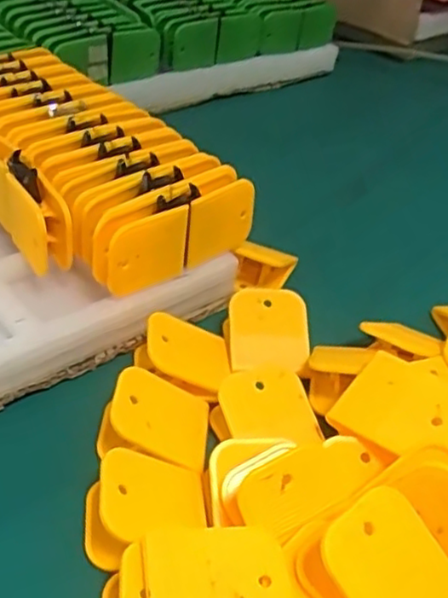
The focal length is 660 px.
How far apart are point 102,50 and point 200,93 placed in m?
0.126

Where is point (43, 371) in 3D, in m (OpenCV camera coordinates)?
(-0.099, 0.040, 0.353)

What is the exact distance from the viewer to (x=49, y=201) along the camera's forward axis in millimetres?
392

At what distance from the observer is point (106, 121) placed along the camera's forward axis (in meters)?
0.456

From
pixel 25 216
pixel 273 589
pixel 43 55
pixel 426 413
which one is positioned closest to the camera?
pixel 273 589

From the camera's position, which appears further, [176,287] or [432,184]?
[432,184]

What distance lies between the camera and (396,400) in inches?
12.81

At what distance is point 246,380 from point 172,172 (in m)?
0.144

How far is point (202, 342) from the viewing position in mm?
388

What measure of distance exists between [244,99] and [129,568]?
56.2 cm

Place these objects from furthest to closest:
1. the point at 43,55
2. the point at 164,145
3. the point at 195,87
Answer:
the point at 195,87
the point at 43,55
the point at 164,145

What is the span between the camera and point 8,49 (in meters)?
0.532

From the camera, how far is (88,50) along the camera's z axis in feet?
1.926

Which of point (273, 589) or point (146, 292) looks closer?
point (273, 589)

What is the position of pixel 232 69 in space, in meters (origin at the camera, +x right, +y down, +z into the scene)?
(0.008, -0.242, 0.701)

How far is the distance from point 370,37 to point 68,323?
2.005ft

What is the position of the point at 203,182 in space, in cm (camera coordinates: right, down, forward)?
(-1.3, -7.1, 40.4)

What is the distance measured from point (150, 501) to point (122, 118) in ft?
0.917

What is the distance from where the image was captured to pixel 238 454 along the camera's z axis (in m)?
0.312

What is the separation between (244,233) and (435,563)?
0.236 meters

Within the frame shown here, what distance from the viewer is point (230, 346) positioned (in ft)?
1.286

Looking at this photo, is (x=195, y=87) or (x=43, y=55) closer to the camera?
(x=43, y=55)

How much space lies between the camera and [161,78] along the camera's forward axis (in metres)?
0.652
